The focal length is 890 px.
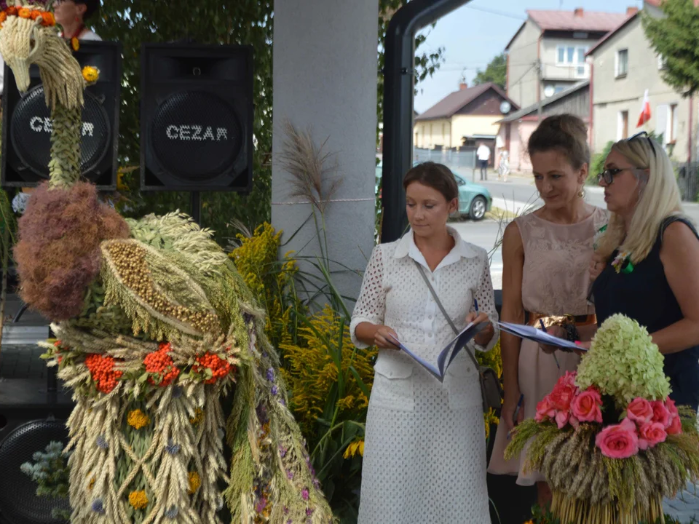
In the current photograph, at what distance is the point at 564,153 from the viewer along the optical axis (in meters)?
2.92

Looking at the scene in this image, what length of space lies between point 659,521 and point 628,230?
0.86 m

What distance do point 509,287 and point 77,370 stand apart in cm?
142

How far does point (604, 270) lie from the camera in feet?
8.87

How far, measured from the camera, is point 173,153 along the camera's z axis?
13.0 feet

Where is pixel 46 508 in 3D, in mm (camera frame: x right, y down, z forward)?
(-1125, 914, 3308)

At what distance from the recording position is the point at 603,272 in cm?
270

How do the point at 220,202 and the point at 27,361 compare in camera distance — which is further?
the point at 220,202

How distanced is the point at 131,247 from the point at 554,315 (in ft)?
4.57

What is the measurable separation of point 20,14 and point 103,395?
106 centimetres

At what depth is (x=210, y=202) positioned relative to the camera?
5.62m

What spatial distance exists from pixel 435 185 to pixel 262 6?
3.31 m

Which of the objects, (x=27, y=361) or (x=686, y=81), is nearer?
(x=27, y=361)

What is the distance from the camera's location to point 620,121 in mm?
42151

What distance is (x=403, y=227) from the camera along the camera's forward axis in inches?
157

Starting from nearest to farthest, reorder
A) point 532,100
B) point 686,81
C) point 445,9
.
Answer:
point 445,9, point 686,81, point 532,100

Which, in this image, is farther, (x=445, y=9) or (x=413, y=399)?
(x=445, y=9)

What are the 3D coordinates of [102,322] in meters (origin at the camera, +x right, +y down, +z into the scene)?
(-0.69, 0.17, 2.47)

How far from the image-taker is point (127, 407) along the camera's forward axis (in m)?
2.57

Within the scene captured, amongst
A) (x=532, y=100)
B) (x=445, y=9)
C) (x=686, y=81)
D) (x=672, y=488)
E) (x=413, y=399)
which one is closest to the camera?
(x=672, y=488)

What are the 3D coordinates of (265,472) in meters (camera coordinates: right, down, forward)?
(-0.26, 0.65, 2.73)

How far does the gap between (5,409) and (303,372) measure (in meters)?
1.17

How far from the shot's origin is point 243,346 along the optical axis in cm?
257
